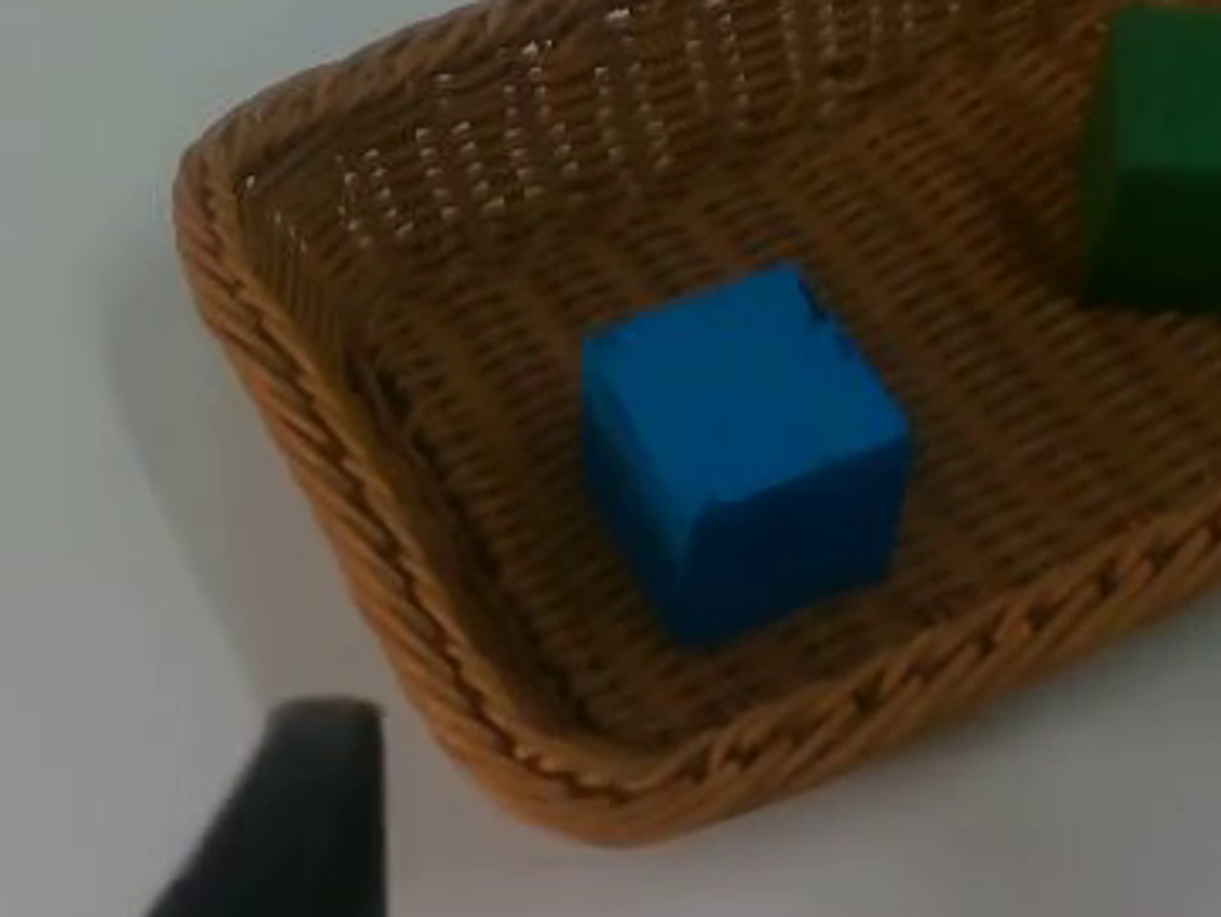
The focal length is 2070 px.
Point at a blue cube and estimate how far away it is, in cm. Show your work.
Pixel: (745, 441)
Endpoints: (685, 299), (807, 604)
Span in the image = √((807 − 685)² + (604 − 299)²) = 328 px
Actual span ≈ 6.8 cm
Distance = focal length × actual span ÷ span in the image = 2070 × 6.8 ÷ 328 = 42.9 cm
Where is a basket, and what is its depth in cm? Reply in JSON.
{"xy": [830, 76], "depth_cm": 51.5}
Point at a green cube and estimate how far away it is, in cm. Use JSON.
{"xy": [1219, 153], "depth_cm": 43.8}
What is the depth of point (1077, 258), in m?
0.487
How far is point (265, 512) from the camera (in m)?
0.466
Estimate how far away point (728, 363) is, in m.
0.410
